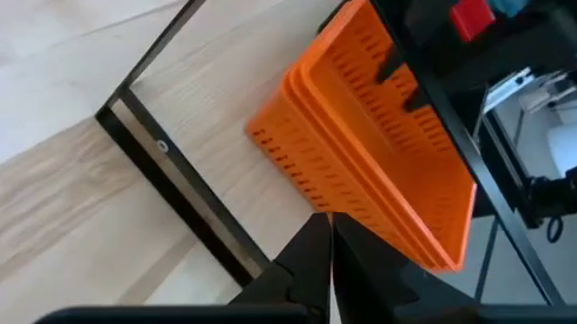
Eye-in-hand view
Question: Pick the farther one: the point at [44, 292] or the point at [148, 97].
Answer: point at [148, 97]

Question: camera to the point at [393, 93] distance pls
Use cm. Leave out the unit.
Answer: 38.2

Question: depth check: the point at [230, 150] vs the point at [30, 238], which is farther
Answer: point at [230, 150]

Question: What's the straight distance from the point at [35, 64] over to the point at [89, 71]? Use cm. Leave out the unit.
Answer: 2.7

